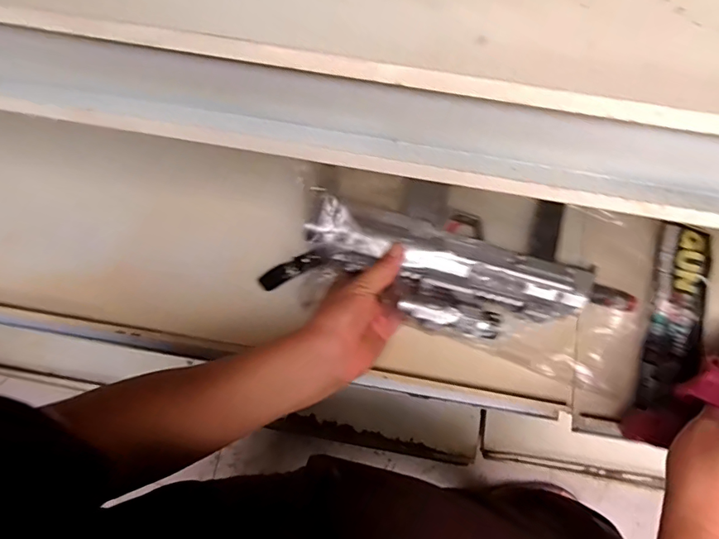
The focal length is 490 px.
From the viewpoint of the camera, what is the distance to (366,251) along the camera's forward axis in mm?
453

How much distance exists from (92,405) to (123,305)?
0.676 ft

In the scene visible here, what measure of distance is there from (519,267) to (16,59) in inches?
15.63

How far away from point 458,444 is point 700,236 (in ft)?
1.56

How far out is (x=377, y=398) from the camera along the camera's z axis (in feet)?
2.58

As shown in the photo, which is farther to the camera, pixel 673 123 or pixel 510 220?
pixel 510 220

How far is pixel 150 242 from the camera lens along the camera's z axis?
0.53 m

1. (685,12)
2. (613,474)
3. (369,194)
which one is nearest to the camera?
(685,12)

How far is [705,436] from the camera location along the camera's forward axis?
332 mm

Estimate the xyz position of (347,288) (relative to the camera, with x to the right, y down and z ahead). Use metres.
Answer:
(-0.009, 0.017, 0.423)

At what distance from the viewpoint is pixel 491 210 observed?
0.51m

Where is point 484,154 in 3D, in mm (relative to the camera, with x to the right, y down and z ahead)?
(48, -44, 185)

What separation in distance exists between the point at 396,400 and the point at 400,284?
1.265 ft

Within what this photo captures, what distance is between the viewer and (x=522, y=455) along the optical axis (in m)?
0.78

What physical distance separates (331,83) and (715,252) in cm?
51.0

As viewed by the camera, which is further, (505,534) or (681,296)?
(681,296)

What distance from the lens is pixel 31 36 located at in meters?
0.18

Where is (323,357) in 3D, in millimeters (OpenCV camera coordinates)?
(-28, 71, 394)

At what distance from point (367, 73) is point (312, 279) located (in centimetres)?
32.1

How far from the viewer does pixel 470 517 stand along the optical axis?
435 mm

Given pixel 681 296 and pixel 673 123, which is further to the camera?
pixel 681 296

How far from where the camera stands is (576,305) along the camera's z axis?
454 mm

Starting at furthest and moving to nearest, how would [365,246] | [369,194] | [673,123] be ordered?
[369,194] > [365,246] > [673,123]
